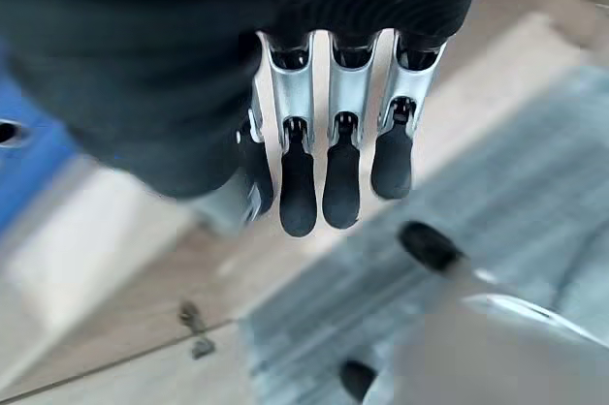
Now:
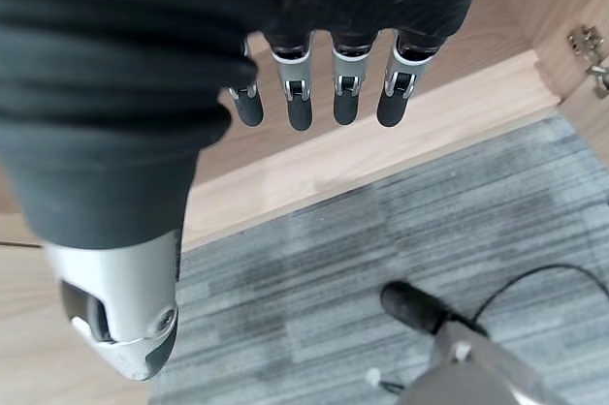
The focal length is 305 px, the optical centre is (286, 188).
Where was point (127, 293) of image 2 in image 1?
on the gripper
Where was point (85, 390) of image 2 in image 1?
out of view
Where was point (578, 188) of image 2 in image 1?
out of view
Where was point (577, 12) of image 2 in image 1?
out of view
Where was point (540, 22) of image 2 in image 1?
out of view
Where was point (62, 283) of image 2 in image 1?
on the gripper
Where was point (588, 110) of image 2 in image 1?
out of view
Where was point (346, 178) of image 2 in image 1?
hidden
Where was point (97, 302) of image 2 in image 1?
on the gripper
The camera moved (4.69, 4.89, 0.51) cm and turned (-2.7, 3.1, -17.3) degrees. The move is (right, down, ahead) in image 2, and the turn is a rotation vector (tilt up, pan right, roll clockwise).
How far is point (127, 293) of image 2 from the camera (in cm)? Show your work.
Match in image 1: it moves with the camera, so can't triangulate
Depth by eye ≈ 7.0 cm
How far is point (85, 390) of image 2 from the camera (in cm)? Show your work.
Match in image 1: out of view, so can't triangulate
Depth by eye ≈ 46.2 cm
